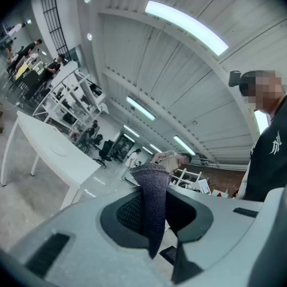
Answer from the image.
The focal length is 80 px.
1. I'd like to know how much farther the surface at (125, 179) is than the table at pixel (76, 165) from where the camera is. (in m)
3.55 m
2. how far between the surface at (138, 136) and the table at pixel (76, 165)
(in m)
5.24 m
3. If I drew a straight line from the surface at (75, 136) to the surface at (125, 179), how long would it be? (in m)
3.18 m
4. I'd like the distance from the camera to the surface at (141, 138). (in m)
5.88 m
